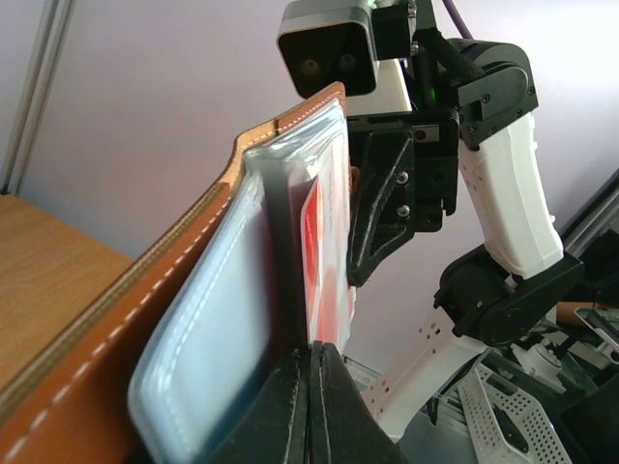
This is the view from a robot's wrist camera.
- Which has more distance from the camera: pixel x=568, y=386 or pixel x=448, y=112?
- Pixel x=568, y=386
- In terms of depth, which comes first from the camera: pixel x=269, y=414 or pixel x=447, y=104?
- Pixel x=269, y=414
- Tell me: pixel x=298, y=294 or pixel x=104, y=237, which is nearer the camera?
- Pixel x=298, y=294
